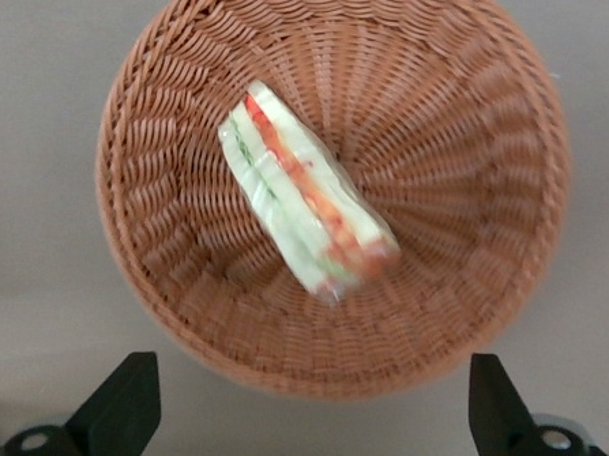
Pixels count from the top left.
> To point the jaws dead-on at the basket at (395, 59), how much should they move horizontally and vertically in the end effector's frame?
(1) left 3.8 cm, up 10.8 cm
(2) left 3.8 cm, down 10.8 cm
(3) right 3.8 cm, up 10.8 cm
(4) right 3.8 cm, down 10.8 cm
3
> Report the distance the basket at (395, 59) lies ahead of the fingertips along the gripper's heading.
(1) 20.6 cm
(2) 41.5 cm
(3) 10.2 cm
1
